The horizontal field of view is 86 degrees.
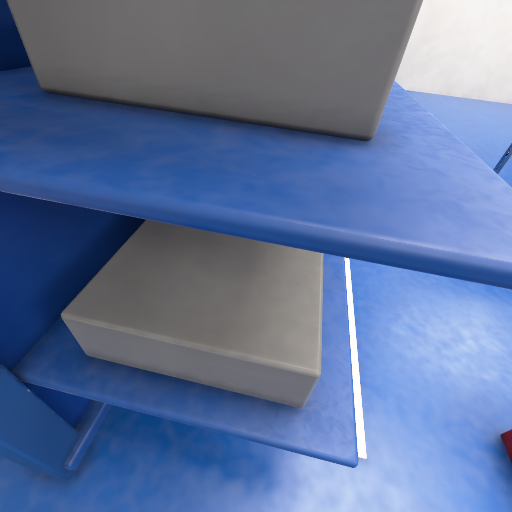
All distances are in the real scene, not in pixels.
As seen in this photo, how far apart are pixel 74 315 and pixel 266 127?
481 mm

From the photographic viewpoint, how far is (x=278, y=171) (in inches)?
9.94

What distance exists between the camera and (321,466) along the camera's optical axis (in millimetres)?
889

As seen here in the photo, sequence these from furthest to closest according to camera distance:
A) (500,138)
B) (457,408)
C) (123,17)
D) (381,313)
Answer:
(500,138), (381,313), (457,408), (123,17)

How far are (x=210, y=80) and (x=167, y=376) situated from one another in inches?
22.15

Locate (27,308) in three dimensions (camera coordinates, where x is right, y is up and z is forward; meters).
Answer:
(-0.491, -0.113, 0.586)

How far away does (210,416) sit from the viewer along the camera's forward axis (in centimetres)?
54.5

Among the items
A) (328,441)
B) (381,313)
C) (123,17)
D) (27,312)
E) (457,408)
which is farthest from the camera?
(381,313)

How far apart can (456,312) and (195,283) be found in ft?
4.81

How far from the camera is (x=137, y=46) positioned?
1.026 feet

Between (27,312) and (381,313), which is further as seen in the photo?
(381,313)

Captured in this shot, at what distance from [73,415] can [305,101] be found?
1.01 m

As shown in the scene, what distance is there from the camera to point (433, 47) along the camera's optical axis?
5.88 metres

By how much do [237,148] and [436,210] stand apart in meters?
0.19

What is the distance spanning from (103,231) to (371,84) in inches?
29.61

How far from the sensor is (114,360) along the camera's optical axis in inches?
23.57

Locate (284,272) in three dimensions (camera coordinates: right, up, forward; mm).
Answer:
(68, -39, 646)

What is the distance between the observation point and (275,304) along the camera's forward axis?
0.57m

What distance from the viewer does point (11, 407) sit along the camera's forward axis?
0.56 m

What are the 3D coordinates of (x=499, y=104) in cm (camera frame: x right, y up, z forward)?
(542.9, 337.8, 607.1)

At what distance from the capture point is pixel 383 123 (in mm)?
407

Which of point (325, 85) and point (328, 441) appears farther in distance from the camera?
point (328, 441)

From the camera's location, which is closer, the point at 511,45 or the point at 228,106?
the point at 228,106
